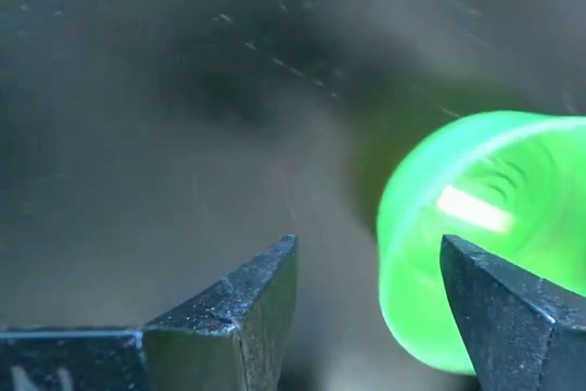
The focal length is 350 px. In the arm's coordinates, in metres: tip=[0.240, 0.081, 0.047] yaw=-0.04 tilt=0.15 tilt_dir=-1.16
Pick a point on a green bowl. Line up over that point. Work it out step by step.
Green bowl: pixel (532, 227)
Spot straight below the gripper: (358, 168)
Offset right in the image: about 0.094 m
Offset up in the image: about -0.037 m
Image right, in the arm's axes = (cos(yaw), sin(yaw)) = (cos(-0.04), sin(-0.04)) = (0.999, -0.040)
Image up, in the arm's axes = (-sin(yaw), cos(yaw)) = (0.040, 0.999)
Move = offset right * image right + offset up * image up = 0.094 * (0.999, -0.040) + (-0.037) * (0.040, 0.999) = (0.092, -0.041) m
New position = tip + move = (0.240, 0.081) + (0.092, -0.041) = (0.332, 0.040) m
Length of the move = sqrt(0.092^2 + (-0.041)^2) = 0.101 m
Lined up to begin with (within 0.02 m)? 0.101 >= 0.02, so no
